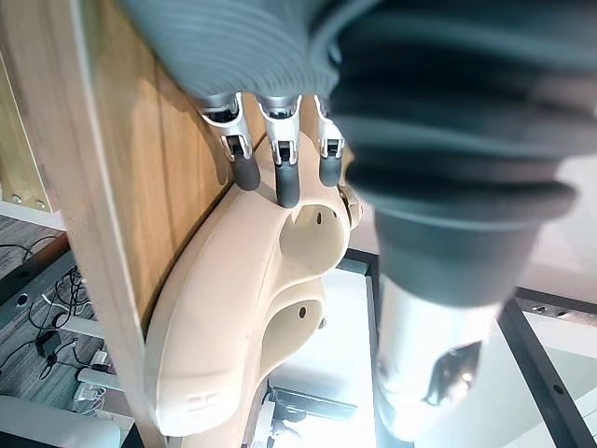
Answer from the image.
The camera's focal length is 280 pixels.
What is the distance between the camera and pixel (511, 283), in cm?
6.0 cm
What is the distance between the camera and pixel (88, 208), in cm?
6.1 cm
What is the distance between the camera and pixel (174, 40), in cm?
5.5 cm
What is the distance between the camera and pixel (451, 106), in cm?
4.1 cm
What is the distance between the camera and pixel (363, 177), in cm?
5.6 cm
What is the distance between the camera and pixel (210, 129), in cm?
9.6 cm
